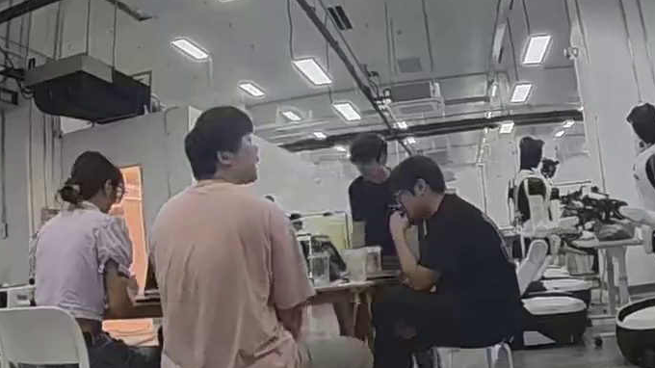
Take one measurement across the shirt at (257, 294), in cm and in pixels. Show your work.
Real size ≈ 45.7 cm
Edges: (162, 303), (312, 289)
Size in pixels = √((312 − 162)² + (303 − 289)²) = 151 px
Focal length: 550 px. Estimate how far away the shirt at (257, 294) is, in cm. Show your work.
Depth = focal length × real size ÷ size in pixels = 550 × 45.7 ÷ 151 = 166.5 cm
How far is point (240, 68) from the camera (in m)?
7.997
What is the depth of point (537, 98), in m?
7.851
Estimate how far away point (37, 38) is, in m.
6.301
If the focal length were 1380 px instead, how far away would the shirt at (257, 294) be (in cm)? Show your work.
Depth = focal length × real size ÷ size in pixels = 1380 × 45.7 ÷ 151 = 417.7 cm
